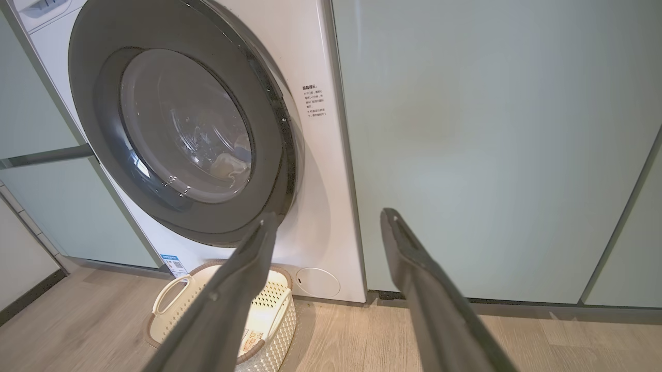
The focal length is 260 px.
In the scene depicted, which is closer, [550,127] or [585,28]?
[585,28]

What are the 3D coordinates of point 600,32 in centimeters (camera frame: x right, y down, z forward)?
(31.1, -17.5, 26.2)

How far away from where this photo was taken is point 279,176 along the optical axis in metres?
0.42

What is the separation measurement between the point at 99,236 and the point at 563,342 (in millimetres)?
1235

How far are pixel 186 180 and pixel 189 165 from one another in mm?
38

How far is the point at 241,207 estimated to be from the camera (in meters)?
0.50

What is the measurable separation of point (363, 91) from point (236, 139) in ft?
0.82

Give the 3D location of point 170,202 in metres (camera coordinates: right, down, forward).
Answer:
(-0.351, 0.038, 0.555)

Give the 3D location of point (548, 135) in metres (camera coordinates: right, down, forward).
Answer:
(0.300, -0.067, 0.330)

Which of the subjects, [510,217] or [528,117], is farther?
[510,217]

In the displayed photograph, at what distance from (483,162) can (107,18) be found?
61.8 centimetres

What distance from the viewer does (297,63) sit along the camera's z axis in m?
0.35

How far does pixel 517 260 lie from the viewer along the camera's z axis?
442mm

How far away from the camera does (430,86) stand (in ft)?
1.09

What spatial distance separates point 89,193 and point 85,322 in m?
0.44

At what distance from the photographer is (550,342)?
49.1cm

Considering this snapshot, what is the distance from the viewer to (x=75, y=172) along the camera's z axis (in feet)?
2.03

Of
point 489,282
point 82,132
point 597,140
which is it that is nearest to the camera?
point 597,140

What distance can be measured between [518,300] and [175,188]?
761 mm

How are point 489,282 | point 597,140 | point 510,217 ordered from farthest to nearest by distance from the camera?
point 489,282, point 510,217, point 597,140

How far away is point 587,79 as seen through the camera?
0.29m

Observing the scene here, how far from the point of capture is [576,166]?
34.2 cm
